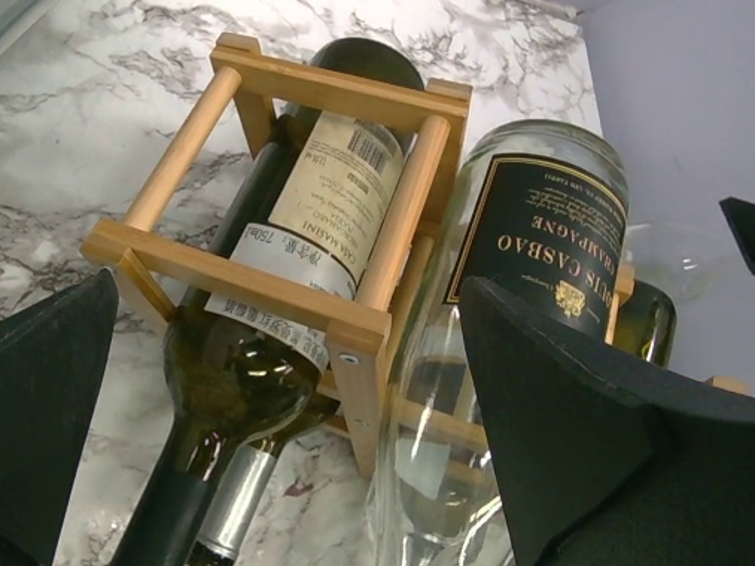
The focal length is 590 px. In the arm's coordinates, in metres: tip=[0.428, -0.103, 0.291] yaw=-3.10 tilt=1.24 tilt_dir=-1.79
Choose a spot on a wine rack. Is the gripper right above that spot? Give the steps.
Wine rack: pixel (362, 326)
Where the gripper would land: (43, 344)
Gap right in the picture ≈ 0.054 m
Gap up in the picture ≈ -0.004 m
Picture right, in the arm's axes = (cos(yaw), sin(yaw)) = (cos(-3.10), sin(-3.10)) = (-0.999, -0.042)
Picture up, in the arm's axes = (-sin(yaw), cos(yaw)) = (0.042, -0.999)
Move = gap right · picture right + gap up · picture up = 0.054 · (-0.999, -0.042) + (-0.004) · (0.042, -0.999) = (-0.054, 0.002) m
New position = tip + move = (0.428, -0.103) + (-0.054, 0.002) = (0.374, -0.101) m
Length of the move = √((-0.054)² + 0.002²) = 0.054 m
Lined up (within 0.02 m)? 0.054 ≥ 0.02, so no
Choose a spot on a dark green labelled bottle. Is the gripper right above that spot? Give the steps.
Dark green labelled bottle: pixel (306, 215)
Where the gripper would land: (43, 344)
Gap right in the picture ≈ 0.066 m
Gap up in the picture ≈ 0.050 m
Picture right, in the arm's axes = (cos(yaw), sin(yaw)) = (cos(-3.10), sin(-3.10)) = (-0.999, -0.042)
Picture up, in the arm's axes = (-sin(yaw), cos(yaw)) = (0.042, -0.999)
Move = gap right · picture right + gap up · picture up = 0.066 · (-0.999, -0.042) + 0.050 · (0.042, -0.999) = (-0.064, -0.053) m
New position = tip + move = (0.428, -0.103) + (-0.064, -0.053) = (0.364, -0.156) m
Length of the move = √((-0.064)² + (-0.053)²) = 0.083 m
Lined up (within 0.02 m)? 0.083 ≥ 0.02, so no
